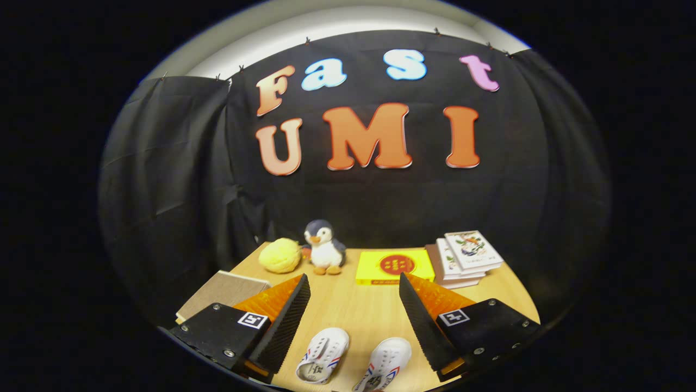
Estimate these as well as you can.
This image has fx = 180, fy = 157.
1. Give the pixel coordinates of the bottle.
not in frame
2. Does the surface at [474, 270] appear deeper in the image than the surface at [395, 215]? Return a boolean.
false
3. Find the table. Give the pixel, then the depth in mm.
[359, 310], 417 millimeters
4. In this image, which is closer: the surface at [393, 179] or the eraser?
no eraser visible
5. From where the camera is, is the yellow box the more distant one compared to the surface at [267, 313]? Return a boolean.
true
